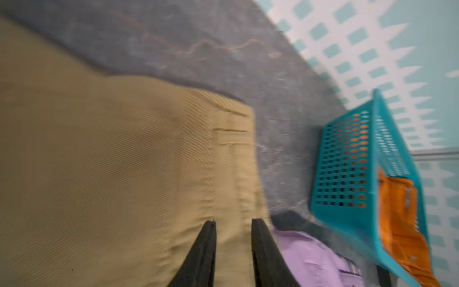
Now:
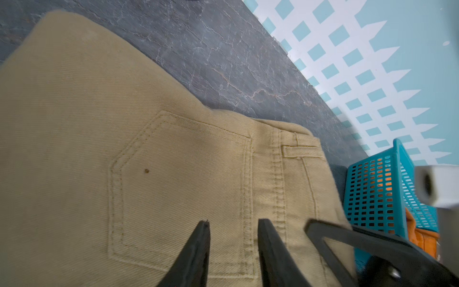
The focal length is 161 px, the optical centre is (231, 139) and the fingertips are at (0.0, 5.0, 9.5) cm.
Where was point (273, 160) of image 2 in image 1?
[205, 145]
